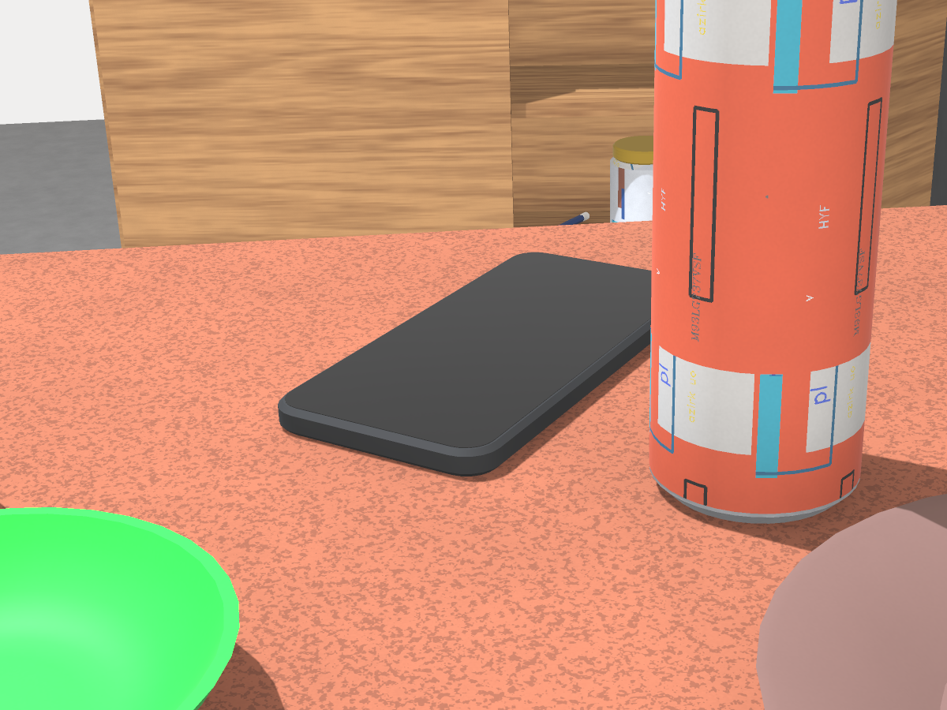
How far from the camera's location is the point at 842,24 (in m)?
0.316

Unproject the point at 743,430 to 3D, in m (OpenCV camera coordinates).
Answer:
(0.063, 0.018, 0.352)

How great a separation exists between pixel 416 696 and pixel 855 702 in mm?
87

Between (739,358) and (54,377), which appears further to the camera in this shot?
(54,377)

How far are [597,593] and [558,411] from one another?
8.9cm

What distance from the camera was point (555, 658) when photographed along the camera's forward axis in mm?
317

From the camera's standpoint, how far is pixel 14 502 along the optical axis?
1.275 ft

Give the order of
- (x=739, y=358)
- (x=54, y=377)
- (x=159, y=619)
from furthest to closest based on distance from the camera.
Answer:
(x=54, y=377) → (x=739, y=358) → (x=159, y=619)

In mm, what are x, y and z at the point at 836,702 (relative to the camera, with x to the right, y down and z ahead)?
(67, 64, 279)

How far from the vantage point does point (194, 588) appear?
1.030ft

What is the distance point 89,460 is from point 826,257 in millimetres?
203

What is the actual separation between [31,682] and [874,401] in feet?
0.795

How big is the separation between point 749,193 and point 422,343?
0.150 m

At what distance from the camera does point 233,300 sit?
0.518 m

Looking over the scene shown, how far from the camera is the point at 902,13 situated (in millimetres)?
1482

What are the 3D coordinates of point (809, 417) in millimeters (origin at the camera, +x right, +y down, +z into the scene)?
(78, 15, 351)

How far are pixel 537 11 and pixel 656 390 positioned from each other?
57.13 inches

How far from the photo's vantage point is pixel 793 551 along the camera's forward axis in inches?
13.93

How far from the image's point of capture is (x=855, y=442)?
364 mm

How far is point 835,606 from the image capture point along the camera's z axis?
307 millimetres

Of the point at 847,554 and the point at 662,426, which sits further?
the point at 662,426

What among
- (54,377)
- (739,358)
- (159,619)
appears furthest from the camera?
(54,377)
